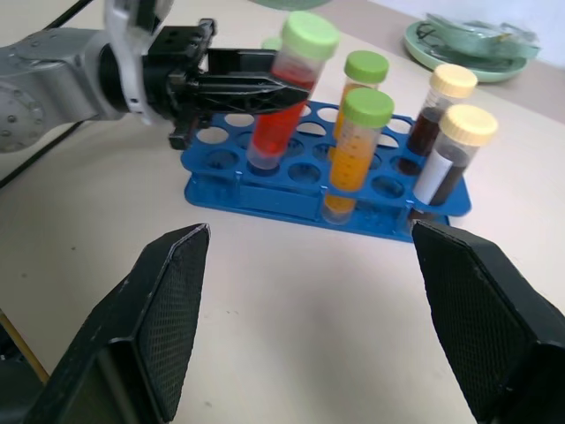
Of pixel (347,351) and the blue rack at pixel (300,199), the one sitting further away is the blue rack at pixel (300,199).
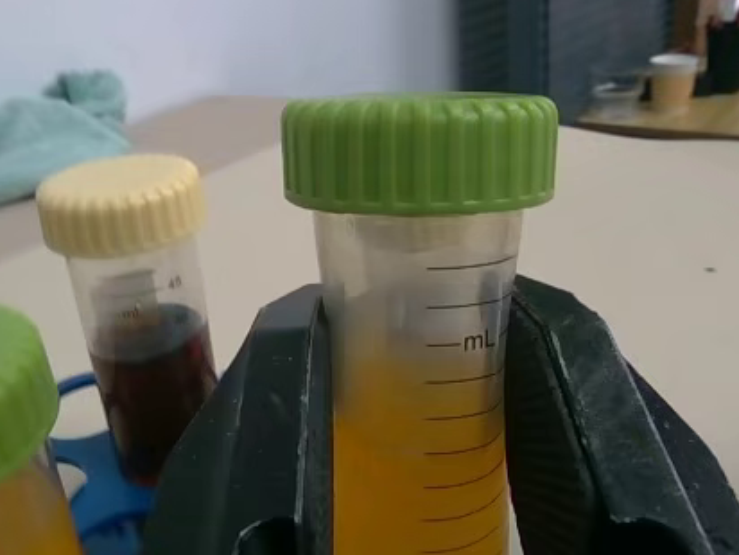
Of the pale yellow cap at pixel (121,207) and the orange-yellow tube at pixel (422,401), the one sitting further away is the pale yellow cap.
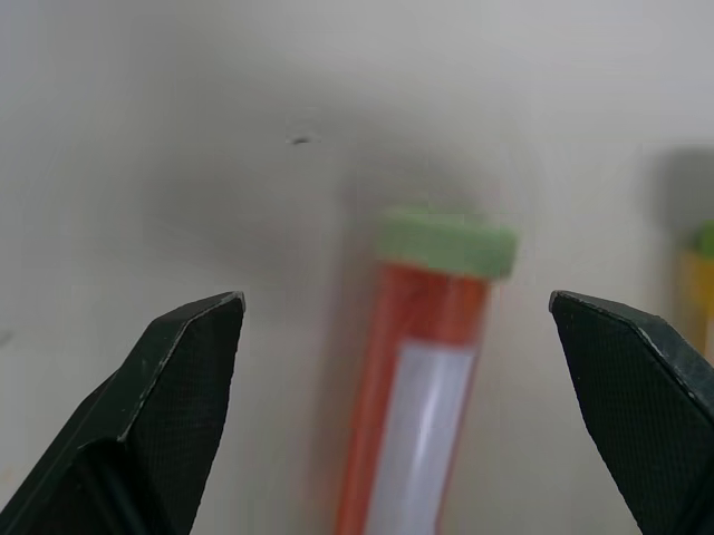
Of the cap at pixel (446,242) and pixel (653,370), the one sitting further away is the cap at pixel (446,242).
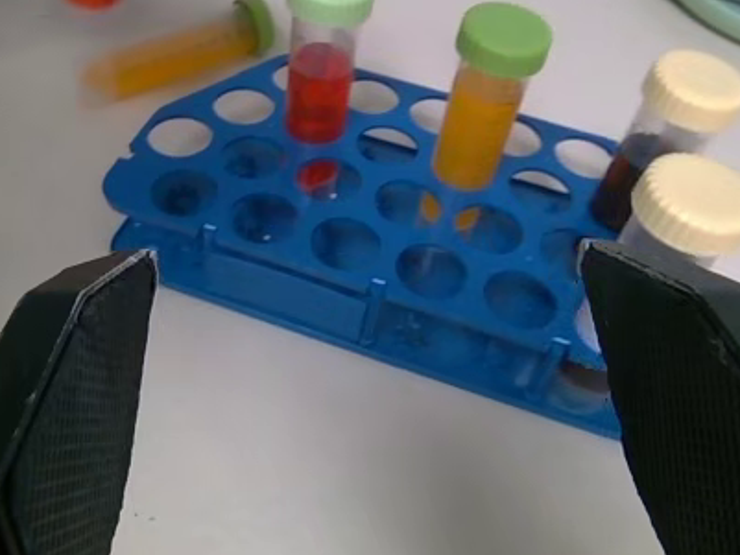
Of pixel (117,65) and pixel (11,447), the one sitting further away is pixel (117,65).
